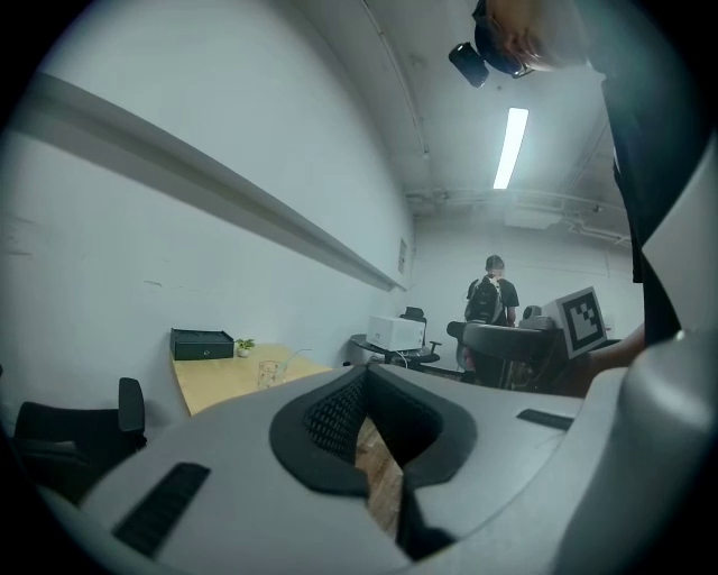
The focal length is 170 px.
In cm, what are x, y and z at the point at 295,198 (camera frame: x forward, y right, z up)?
(81.5, -34.9, 46.3)

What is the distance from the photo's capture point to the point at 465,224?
2847mm

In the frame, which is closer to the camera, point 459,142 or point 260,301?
point 260,301

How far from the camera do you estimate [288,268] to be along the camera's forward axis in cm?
100.8

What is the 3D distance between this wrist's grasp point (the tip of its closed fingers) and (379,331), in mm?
1262

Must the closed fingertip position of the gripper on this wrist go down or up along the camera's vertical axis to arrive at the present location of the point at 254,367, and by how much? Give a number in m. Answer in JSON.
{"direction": "down", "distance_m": 0.287}

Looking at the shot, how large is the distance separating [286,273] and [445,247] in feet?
9.590

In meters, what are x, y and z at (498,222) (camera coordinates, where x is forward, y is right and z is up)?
(2.569, 2.588, 1.167)

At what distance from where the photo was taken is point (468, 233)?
110.68 inches

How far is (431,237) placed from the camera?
310.5 cm

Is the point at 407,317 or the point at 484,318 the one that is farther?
the point at 407,317

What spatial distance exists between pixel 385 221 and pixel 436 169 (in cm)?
119.3

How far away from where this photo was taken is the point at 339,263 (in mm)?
1458

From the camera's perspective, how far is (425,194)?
2.569 meters

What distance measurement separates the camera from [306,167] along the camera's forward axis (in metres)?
0.842

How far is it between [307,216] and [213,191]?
0.500m

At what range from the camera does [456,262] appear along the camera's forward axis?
2.859 meters

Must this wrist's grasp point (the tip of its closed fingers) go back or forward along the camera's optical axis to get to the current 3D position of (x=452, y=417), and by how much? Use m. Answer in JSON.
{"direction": "back", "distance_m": 0.059}

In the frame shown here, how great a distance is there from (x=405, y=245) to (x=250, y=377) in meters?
2.635

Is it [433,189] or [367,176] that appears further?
[433,189]

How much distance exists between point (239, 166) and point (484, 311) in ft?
7.156

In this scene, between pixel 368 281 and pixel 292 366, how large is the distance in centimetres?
137.2

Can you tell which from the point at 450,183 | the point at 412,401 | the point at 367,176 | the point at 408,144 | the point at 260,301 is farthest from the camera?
the point at 450,183

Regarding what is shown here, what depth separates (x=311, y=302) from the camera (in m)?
1.200

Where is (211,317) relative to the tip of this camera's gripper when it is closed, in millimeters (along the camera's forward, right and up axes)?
(514, -695, -96)

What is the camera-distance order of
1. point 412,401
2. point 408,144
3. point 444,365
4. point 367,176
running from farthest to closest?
point 444,365 → point 408,144 → point 367,176 → point 412,401

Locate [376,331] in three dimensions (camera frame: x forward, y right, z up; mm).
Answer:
(1352, 126, -384)
